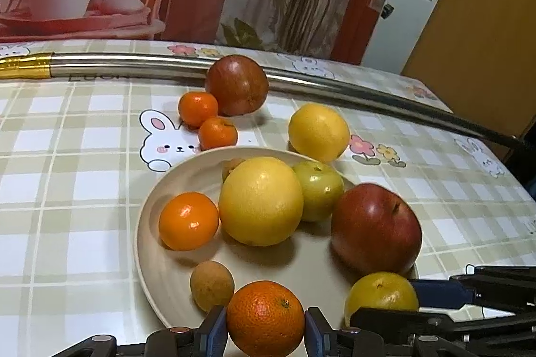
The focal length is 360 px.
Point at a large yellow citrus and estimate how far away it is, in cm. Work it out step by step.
Pixel: (260, 204)
Endpoints: (260, 157), (260, 246)
Apparent span = 246 - 157 = 89 px
True span ≈ 5.7 cm
Depth = focal length * true span / apparent span = 360 * 5.7 / 89 = 23.1 cm
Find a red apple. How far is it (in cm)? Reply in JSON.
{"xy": [377, 234], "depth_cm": 21.7}
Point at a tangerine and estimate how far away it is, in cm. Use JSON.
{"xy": [263, 315], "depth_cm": 13.7}
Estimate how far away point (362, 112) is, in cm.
45.1
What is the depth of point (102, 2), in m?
0.512
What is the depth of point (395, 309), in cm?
18.1
